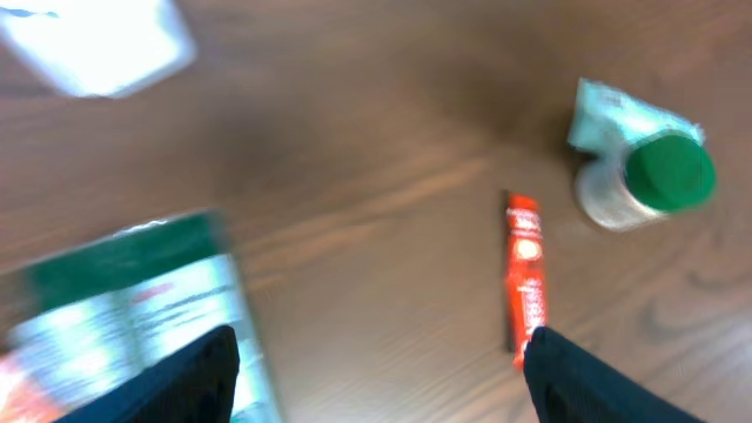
To blur out the package at pixel 142,289 for privacy, which half of the image can stay sharp, right or left? -> right
If someone behind the camera can't find the package at pixel 142,289, should I say check to the right or left of the slim red packet at pixel 525,281? -> left
If the image gets a direction arrow showing which way the gripper must move to reach the slim red packet at pixel 525,281, does it point left or right? -> right
